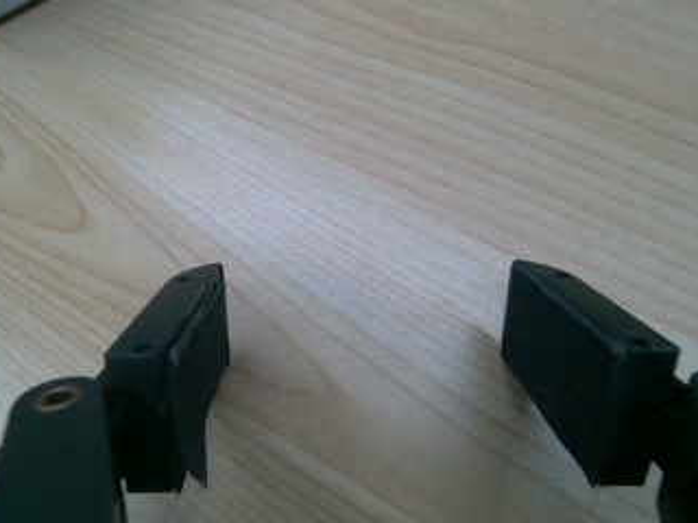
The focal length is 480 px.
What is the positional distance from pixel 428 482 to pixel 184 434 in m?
0.053

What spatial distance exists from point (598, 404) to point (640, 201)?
0.289 ft

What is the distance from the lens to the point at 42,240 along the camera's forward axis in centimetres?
12.1

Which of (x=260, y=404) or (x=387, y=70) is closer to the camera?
(x=260, y=404)

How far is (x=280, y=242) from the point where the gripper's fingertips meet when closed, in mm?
27

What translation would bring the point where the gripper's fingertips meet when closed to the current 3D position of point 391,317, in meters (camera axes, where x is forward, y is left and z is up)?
(0.001, -0.006, -0.007)

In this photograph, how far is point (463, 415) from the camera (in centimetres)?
10.2

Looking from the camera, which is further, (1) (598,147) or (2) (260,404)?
(1) (598,147)

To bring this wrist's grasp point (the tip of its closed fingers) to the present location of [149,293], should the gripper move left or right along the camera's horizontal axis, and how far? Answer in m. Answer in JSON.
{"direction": "left", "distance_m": 0.053}

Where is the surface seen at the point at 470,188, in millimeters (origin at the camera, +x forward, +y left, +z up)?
(135, -34, 20)

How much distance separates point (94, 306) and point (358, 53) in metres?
0.118

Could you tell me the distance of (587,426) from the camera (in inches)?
2.77

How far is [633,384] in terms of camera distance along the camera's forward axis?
64 millimetres

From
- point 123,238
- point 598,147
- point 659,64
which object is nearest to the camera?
point 123,238

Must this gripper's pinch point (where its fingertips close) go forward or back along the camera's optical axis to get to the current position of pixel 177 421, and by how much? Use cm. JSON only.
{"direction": "back", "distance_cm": 5.0}

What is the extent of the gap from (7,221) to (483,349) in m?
0.128

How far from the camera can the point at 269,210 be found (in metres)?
0.129

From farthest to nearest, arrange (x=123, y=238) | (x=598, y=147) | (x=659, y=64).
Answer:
(x=659, y=64) → (x=598, y=147) → (x=123, y=238)

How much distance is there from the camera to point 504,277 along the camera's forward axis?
0.394 ft

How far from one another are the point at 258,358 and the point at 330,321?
0.019 m

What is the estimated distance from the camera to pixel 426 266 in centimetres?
12.1

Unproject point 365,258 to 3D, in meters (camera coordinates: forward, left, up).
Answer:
(0.122, -0.004, 0.001)

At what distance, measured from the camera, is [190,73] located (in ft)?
0.514

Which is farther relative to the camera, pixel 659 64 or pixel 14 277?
pixel 659 64

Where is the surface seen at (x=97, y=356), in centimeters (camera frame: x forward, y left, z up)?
(10.6, 5.8, -2.2)

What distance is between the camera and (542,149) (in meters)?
0.143

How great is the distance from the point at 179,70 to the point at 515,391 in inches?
5.59
